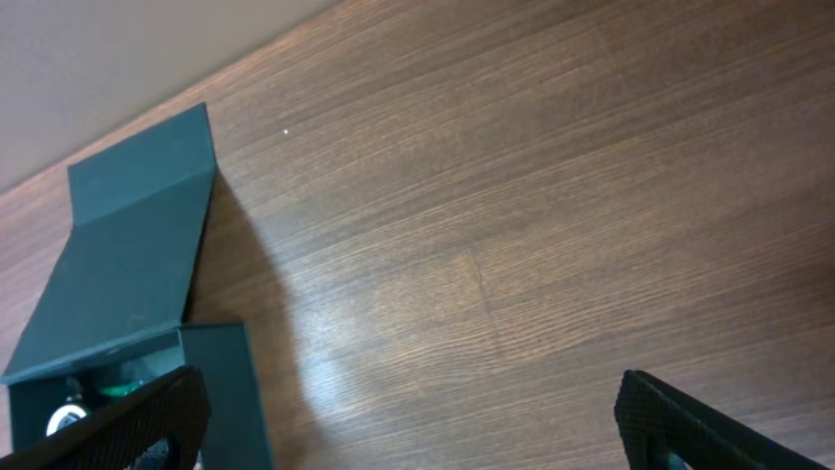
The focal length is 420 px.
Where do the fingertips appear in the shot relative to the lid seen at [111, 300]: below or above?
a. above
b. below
b.
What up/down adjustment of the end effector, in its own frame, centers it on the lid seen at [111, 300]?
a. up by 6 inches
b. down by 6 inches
b.
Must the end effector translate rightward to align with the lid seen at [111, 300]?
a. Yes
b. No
b.
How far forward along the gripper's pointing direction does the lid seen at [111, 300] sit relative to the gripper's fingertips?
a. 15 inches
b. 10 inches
b.
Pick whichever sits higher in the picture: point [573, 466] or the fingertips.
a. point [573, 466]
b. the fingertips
b.
